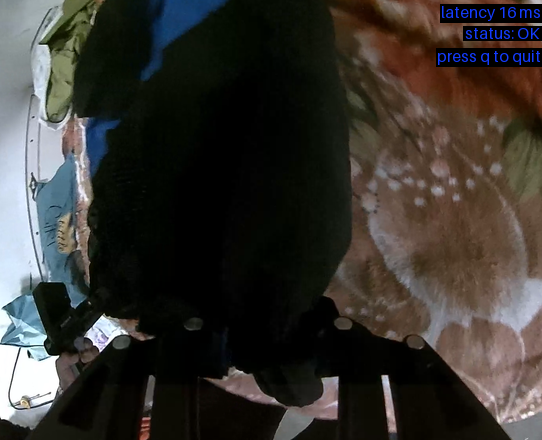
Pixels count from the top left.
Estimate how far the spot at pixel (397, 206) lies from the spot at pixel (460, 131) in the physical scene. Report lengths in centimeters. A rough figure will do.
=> Approx. 5 cm
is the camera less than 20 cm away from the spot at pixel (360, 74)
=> Yes
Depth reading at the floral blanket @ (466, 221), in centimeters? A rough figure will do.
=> Approx. 9 cm
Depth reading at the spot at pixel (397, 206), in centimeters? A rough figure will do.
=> Approx. 11 cm
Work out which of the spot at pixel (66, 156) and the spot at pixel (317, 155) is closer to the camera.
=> The spot at pixel (317, 155)
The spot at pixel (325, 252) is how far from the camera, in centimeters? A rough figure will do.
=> Approx. 10 cm
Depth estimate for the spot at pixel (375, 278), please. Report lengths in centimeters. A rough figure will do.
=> Approx. 12 cm
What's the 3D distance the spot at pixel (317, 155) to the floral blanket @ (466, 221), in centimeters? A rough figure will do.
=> Approx. 8 cm
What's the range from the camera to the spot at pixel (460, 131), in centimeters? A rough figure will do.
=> Approx. 8 cm
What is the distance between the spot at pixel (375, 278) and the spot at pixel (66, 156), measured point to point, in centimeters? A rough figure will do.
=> Approx. 107 cm
